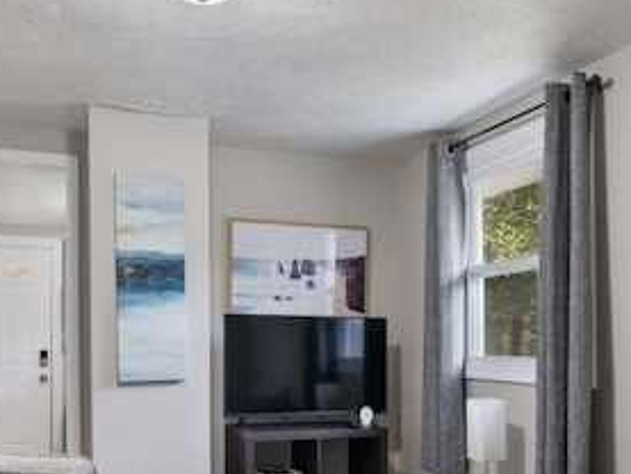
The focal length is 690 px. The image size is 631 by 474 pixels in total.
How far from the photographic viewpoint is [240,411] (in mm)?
3498

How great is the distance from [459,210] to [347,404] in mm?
1201

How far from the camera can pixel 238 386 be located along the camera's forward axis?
3523mm

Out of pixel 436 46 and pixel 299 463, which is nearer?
pixel 436 46

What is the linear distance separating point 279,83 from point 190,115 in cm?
64

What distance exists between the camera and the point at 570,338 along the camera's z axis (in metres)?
2.64

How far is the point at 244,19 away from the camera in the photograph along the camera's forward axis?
2.52m

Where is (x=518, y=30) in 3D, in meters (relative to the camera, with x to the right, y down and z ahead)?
(0.73, -0.73, 2.63)

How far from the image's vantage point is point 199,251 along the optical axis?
3555 millimetres

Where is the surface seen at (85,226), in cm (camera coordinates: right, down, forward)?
(-122, -4, 365)

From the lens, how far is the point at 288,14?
2483 millimetres

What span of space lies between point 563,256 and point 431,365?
3.55 ft

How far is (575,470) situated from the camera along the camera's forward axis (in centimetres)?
252

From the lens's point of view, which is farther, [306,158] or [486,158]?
[306,158]

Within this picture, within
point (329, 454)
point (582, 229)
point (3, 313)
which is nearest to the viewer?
point (582, 229)

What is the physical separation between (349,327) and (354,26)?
1751 mm

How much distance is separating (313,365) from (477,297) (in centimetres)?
95

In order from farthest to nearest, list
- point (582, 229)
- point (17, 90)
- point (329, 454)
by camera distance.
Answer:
point (329, 454), point (17, 90), point (582, 229)

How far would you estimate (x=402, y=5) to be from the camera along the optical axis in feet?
7.98

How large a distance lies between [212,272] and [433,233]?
126cm

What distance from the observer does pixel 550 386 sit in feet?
8.81

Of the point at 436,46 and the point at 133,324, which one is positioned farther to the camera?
the point at 133,324

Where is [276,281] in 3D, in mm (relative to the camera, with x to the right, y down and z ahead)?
(-231, 274, 4049)
